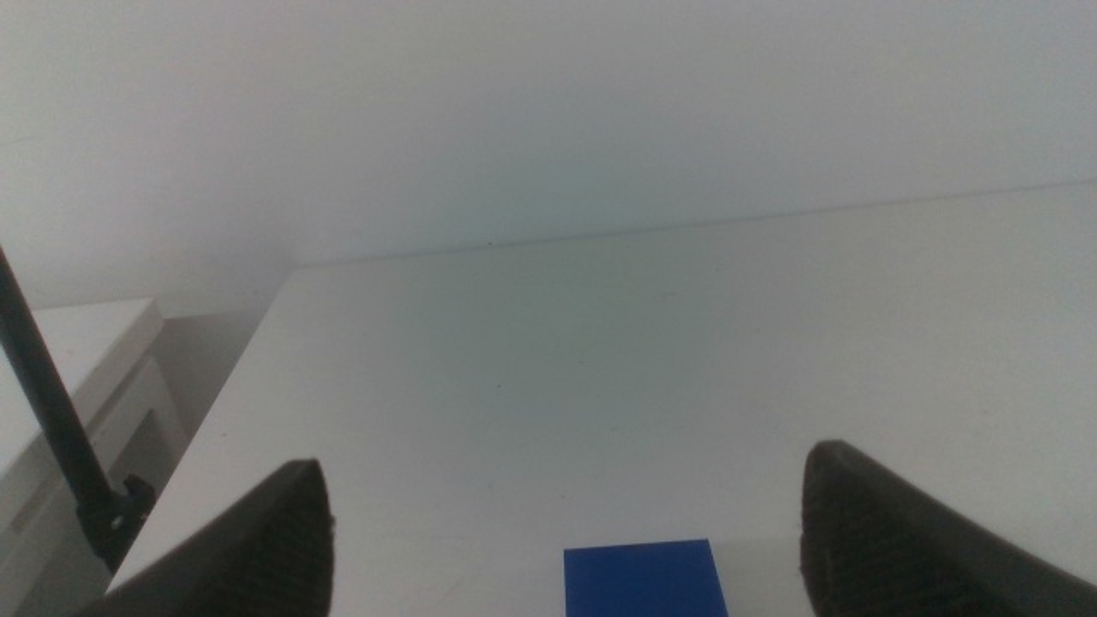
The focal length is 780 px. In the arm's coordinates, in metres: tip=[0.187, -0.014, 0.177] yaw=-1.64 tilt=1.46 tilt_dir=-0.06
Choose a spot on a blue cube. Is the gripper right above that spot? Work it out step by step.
Blue cube: pixel (647, 580)
Spot straight below the gripper: below the picture
Gap right in the picture ≈ 0.020 m
Gap up in the picture ≈ 0.094 m
Picture right, in the arm's axes = (cos(yaw), sin(yaw)) = (cos(-1.64), sin(-1.64)) = (-0.069, -0.998)
Picture up, in the arm's axes = (-sin(yaw), cos(yaw)) = (0.998, -0.069)
Move = gap right × picture right + gap up × picture up = 0.020 × (-0.069, -0.998) + 0.094 × (0.998, -0.069) = (0.092, -0.026) m
Goal = tip + move = (0.187, -0.014) + (0.092, -0.026) = (0.279, -0.040) m
Length of the move = √(0.092² + (-0.026)²) = 0.096 m
Lined up (within 0.02 m)? 0.096 ≥ 0.02, so no
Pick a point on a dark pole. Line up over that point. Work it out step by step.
Dark pole: pixel (62, 427)
Spot straight below the gripper: below the picture
Gap right in the picture ≈ -0.300 m
Gap up in the picture ≈ 0.282 m
Picture right, in the arm's axes = (cos(yaw), sin(yaw)) = (cos(-1.64), sin(-1.64)) = (-0.069, -0.998)
Picture up, in the arm's axes = (-sin(yaw), cos(yaw)) = (0.998, -0.069)
Move = gap right × picture right + gap up × picture up = -0.300 × (-0.069, -0.998) + 0.282 × (0.998, -0.069) = (0.302, 0.280) m
Goal = tip + move = (0.187, -0.014) + (0.302, 0.280) = (0.489, 0.266) m
Length of the move = √(0.302² + 0.280²) = 0.412 m
Lined up before the move (within 0.02 m)? 0.412 ≥ 0.02, so no
